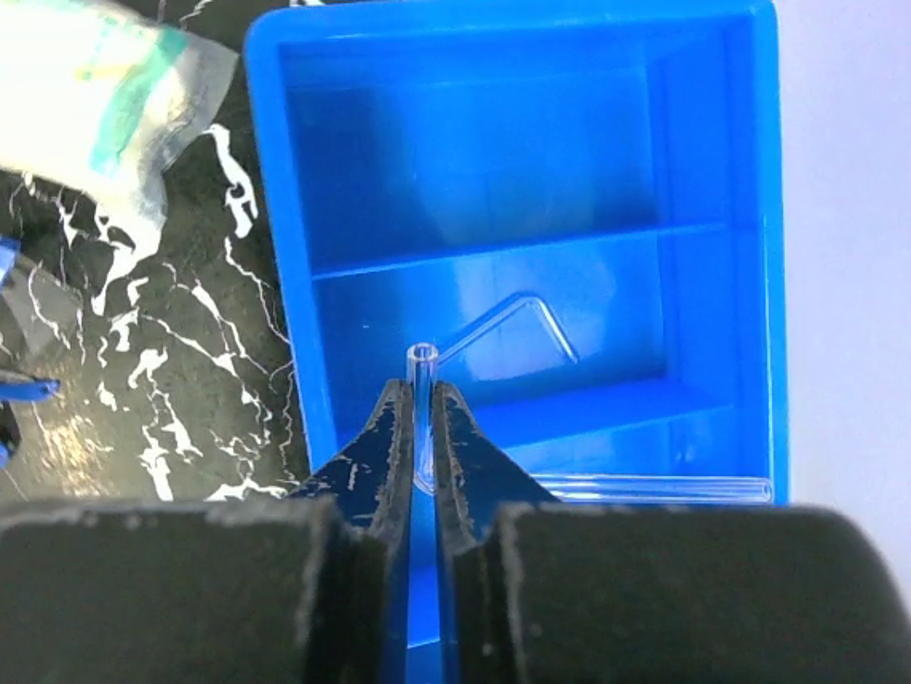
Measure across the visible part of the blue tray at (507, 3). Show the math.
Physical span ≈ 19.9 cm
Edges: (276, 256), (782, 243)
Apparent span = sqrt((782 - 276)^2 + (256 - 243)^2) = 506 px
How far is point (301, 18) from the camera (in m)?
0.207
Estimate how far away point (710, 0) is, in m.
0.234
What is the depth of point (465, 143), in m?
0.304
